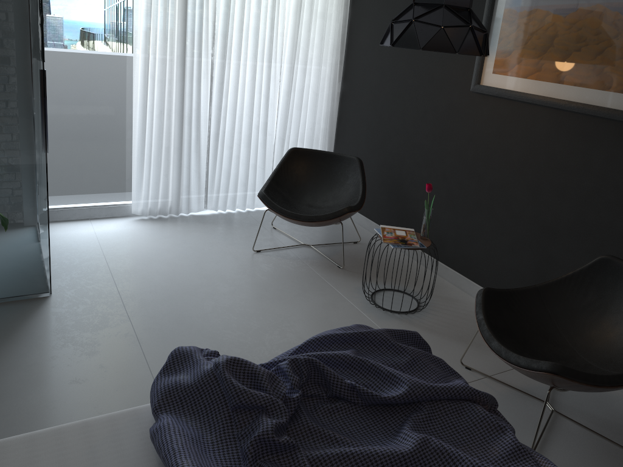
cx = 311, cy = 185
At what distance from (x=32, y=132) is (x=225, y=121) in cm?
185

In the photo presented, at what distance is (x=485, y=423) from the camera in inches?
60.8

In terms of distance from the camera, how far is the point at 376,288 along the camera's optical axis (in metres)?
3.60

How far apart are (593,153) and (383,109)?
186 centimetres

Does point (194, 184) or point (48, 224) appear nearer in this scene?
point (48, 224)

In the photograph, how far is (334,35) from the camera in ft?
15.5

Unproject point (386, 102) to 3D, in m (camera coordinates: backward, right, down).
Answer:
(-4.36, 0.60, -0.67)

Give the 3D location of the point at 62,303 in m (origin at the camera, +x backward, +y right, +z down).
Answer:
(-3.01, -1.40, 0.66)

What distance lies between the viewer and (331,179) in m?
4.31

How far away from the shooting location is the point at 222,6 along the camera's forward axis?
13.9 feet

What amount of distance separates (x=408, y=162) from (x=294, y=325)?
1.70 metres

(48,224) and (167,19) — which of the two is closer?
(48,224)

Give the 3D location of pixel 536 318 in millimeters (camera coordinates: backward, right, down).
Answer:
(-2683, 1125, 663)

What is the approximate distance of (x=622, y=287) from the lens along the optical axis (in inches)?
102

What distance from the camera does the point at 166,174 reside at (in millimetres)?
4370

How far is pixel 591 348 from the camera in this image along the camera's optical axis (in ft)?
8.18

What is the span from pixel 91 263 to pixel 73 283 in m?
0.29

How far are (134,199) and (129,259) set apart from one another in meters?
0.81

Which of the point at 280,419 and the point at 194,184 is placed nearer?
the point at 280,419

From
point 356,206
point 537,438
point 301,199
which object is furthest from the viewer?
point 301,199

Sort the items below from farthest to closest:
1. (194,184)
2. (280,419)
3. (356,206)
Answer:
(194,184), (356,206), (280,419)

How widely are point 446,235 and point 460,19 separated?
63.7 inches

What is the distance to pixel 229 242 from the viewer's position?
13.4 feet
